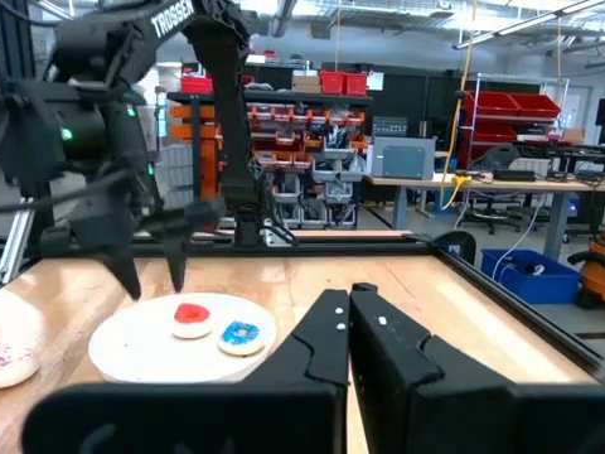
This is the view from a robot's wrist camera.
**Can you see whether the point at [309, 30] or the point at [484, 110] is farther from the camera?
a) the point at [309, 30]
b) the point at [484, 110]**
a

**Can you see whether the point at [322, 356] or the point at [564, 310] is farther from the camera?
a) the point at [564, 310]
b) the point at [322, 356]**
a

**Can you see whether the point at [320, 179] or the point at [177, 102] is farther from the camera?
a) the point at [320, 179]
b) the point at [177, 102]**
b

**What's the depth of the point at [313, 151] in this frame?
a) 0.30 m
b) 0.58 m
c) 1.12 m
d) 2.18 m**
d

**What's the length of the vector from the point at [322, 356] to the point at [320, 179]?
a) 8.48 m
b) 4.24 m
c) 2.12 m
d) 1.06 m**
c

